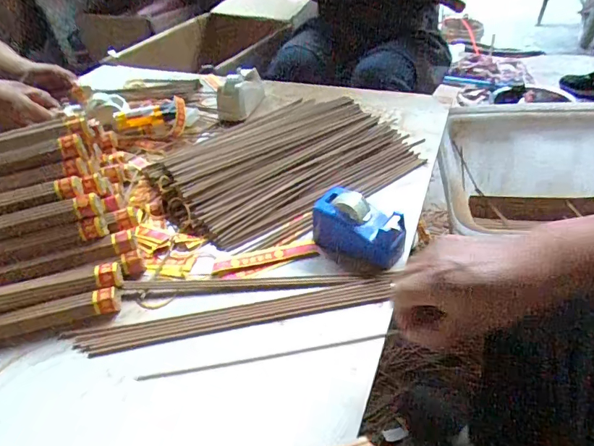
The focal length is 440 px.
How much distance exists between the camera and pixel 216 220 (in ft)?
1.752

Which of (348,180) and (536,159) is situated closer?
(348,180)

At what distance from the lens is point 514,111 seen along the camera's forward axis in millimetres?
970

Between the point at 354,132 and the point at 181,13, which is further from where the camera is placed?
the point at 181,13

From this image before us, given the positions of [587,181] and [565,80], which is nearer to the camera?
[587,181]

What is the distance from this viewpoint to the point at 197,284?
47.0cm

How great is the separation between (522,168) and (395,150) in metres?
0.527

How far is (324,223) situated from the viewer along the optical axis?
0.491m

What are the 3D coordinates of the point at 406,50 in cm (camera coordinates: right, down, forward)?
(23.1, -36.3, 91.5)

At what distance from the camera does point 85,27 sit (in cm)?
206.7

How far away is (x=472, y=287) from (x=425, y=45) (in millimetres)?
830

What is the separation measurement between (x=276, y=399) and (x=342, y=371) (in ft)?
0.203

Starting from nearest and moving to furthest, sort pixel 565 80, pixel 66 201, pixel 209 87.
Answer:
pixel 66 201 → pixel 209 87 → pixel 565 80

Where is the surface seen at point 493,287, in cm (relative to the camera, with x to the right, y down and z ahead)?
(13.3, 4.3, 29.6)

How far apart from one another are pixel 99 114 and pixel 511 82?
4.874 ft

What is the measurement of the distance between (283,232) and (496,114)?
67.7 cm

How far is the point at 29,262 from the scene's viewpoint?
0.463 m

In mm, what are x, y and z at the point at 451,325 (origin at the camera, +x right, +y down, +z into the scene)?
(112, 74, 314)

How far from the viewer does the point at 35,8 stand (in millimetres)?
2089

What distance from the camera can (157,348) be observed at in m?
0.411

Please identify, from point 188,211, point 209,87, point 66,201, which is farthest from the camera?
point 209,87

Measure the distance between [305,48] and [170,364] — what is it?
0.846 meters

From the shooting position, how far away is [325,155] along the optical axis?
61.2 centimetres
